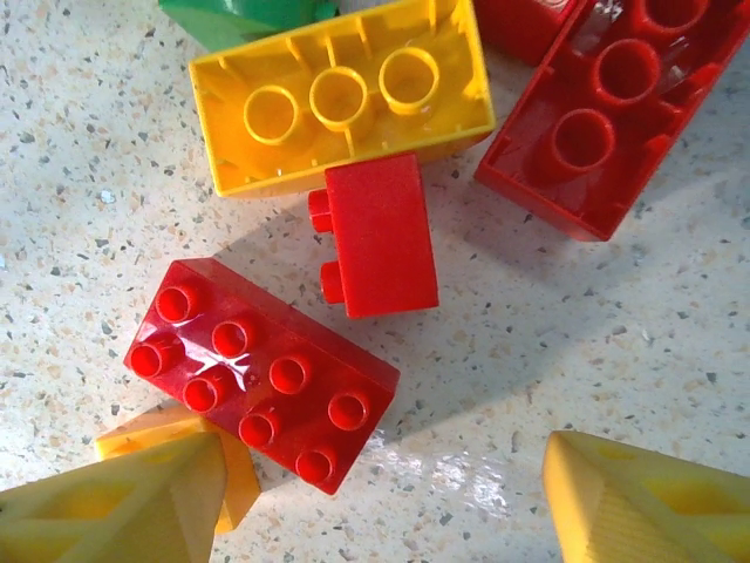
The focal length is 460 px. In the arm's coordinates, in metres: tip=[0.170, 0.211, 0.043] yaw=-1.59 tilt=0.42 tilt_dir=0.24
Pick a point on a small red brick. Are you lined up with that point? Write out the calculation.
Small red brick: at (375, 235)
Spot straight below the gripper: (397, 404)
Gap right in the image ~ -0.002 m
Gap up in the image ~ 0.045 m
Image right, in the arm's axes = (cos(yaw), sin(yaw)) = (cos(-1.59), sin(-1.59)) = (-0.019, -1.000)
Image up, in the arm's axes = (-sin(yaw), cos(yaw)) = (1.000, -0.019)
Move = gap right * image right + gap up * image up = -0.002 * (-0.019, -1.000) + 0.045 * (1.000, -0.019) = (0.045, 0.001) m
Target = tip + move = (0.170, 0.211) + (0.045, 0.001) = (0.215, 0.212) m
Length of the move = sqrt(0.045**2 + 0.001**2) = 0.045 m
Lined up (within 0.02 m)? 0.045 >= 0.02, so no
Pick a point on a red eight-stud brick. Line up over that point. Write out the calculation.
Red eight-stud brick: at (263, 368)
Spot straight below the gripper: (397, 404)
Gap right in the image ~ -0.031 m
Gap up in the image ~ 0.014 m
Image right, in the arm's axes = (cos(yaw), sin(yaw)) = (cos(-1.59), sin(-1.59)) = (-0.019, -1.000)
Image up, in the arm's axes = (-sin(yaw), cos(yaw)) = (1.000, -0.019)
Move = gap right * image right + gap up * image up = -0.031 * (-0.019, -1.000) + 0.014 * (1.000, -0.019) = (0.015, 0.031) m
Target = tip + move = (0.170, 0.211) + (0.015, 0.031) = (0.185, 0.242) m
Length of the move = sqrt(0.015**2 + 0.031**2) = 0.034 m
Lined up to begin with (within 0.02 m)? 0.034 >= 0.02, so no
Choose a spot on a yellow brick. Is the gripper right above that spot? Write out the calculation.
Yellow brick: at (340, 106)
Spot straight below the gripper: (397, 404)
Gap right in the image ~ -0.011 m
Gap up in the image ~ 0.076 m
Image right, in the arm's axes = (cos(yaw), sin(yaw)) = (cos(-1.59), sin(-1.59)) = (-0.019, -1.000)
Image up, in the arm's axes = (-sin(yaw), cos(yaw)) = (1.000, -0.019)
Move = gap right * image right + gap up * image up = -0.011 * (-0.019, -1.000) + 0.076 * (1.000, -0.019) = (0.076, 0.010) m
Target = tip + move = (0.170, 0.211) + (0.076, 0.010) = (0.246, 0.221) m
Length of the move = sqrt(0.076**2 + 0.010**2) = 0.077 m
Lined up (within 0.02 m)? 0.077 >= 0.02, so no
